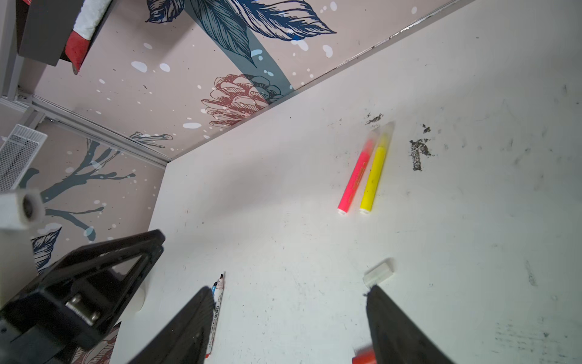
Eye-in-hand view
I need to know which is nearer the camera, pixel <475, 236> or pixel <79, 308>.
In this photo, of pixel <475, 236> and pixel <79, 308>, the one closer to the camera is pixel <79, 308>.
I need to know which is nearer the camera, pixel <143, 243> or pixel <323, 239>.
In this photo, of pixel <143, 243> and pixel <323, 239>, the one closer to the camera is pixel <143, 243>.
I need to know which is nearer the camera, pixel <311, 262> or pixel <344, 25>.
In this photo, of pixel <311, 262> and pixel <344, 25>, the one closer to the camera is pixel <311, 262>.
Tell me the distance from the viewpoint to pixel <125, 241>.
The depth at pixel <125, 241> is 22.1 centimeters.
